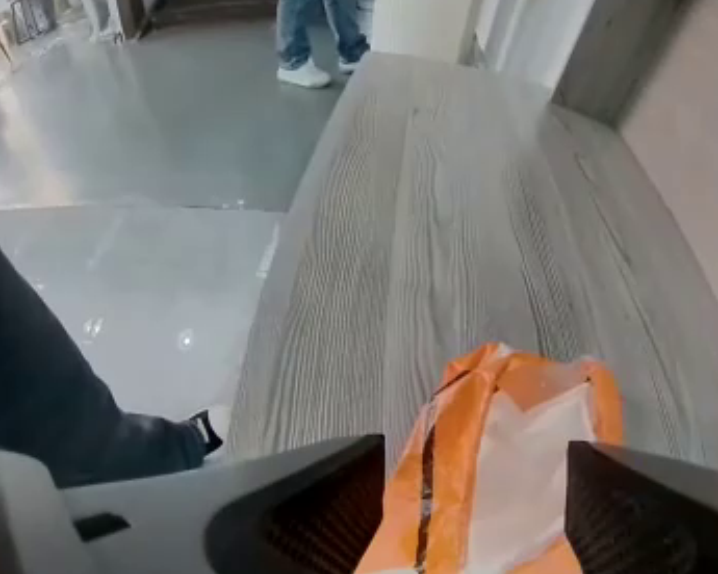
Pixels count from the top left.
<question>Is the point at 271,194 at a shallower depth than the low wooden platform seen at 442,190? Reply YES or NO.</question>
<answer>NO</answer>
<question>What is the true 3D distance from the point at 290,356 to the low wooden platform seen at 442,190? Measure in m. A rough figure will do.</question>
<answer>Approx. 0.20 m</answer>
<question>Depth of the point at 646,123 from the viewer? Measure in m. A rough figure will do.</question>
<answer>Approx. 0.32 m</answer>
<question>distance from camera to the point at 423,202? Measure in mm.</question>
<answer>Approx. 275 mm</answer>
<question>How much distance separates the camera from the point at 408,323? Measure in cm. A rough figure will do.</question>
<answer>Approx. 21 cm</answer>
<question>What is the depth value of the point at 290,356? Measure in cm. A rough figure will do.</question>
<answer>Approx. 21 cm</answer>
